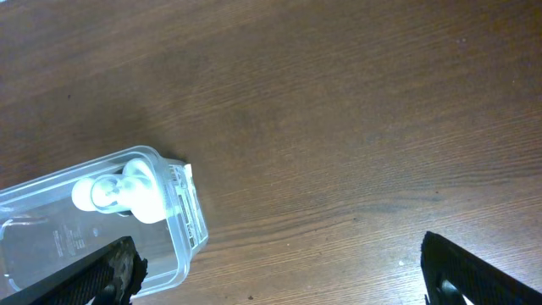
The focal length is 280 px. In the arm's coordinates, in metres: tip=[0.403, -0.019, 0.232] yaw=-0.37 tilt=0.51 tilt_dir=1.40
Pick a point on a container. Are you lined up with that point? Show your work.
Container: at (53, 233)
Spot straight below the gripper: (290, 194)
Gap right in the picture: about -0.319 m
Gap up in the picture: about -0.058 m
Picture right, in the arm's axes = (cos(yaw), sin(yaw)) = (cos(-0.37), sin(-0.37)) = (0.932, -0.362)
Picture up, in the arm's axes = (-sin(yaw), cos(yaw)) = (0.362, 0.932)
Move = gap right * picture right + gap up * picture up = -0.319 * (0.932, -0.362) + (-0.058) * (0.362, 0.932) = (-0.318, 0.061) m
Target = tip + move = (0.403, -0.019) + (-0.318, 0.061) = (0.085, 0.042) m
Length of the move = sqrt((-0.318)^2 + 0.061^2) = 0.324 m
Lined up (within 0.02 m)? 0.324 >= 0.02, so no
